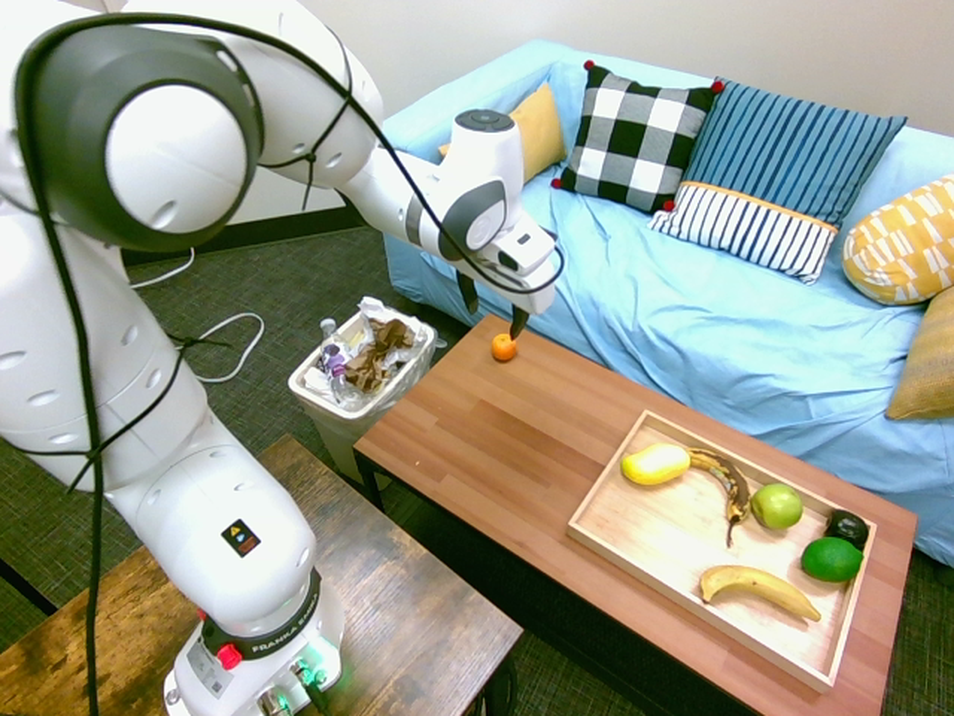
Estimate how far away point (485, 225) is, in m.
0.687
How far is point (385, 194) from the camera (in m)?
0.696
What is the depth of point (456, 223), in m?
0.663
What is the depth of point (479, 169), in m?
0.676
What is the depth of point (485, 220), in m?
0.681
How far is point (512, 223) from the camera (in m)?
0.773
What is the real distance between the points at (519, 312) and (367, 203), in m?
0.291
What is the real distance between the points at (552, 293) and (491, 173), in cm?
21.1
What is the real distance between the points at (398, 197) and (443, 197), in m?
0.057
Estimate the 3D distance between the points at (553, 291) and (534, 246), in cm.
8.3
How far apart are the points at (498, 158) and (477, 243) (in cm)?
9.9
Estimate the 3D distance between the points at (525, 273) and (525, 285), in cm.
3.4
